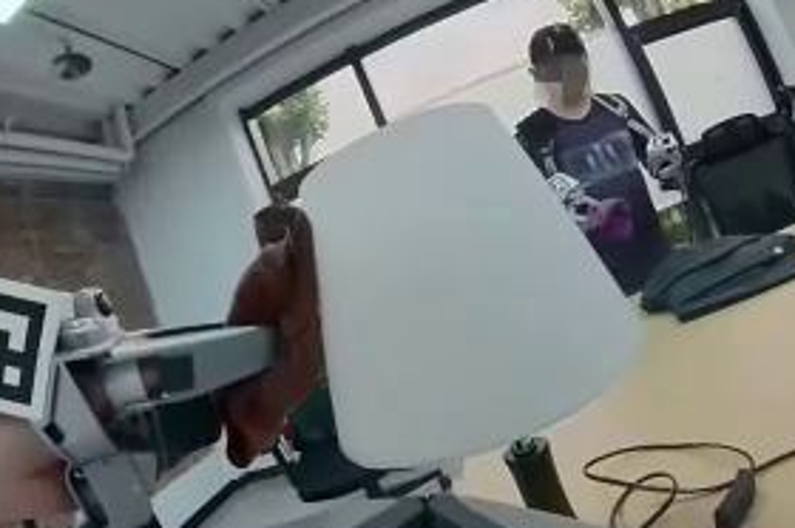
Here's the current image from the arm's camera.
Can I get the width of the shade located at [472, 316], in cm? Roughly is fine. 15 centimetres
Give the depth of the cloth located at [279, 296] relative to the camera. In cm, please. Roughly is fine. 25 centimetres
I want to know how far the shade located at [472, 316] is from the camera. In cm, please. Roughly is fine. 20 centimetres
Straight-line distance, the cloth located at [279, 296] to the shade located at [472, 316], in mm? 122 millimetres
